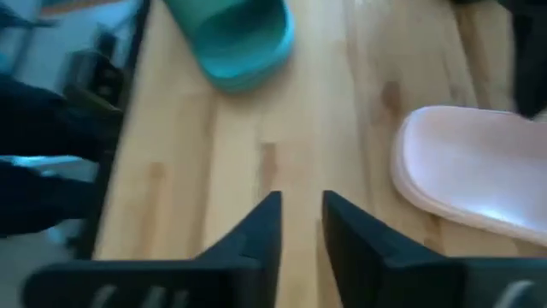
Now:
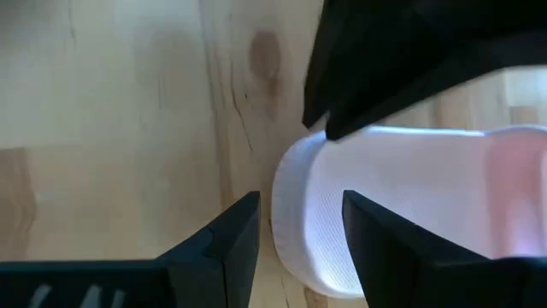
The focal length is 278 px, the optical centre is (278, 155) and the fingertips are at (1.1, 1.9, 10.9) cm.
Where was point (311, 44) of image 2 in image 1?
[424, 82]
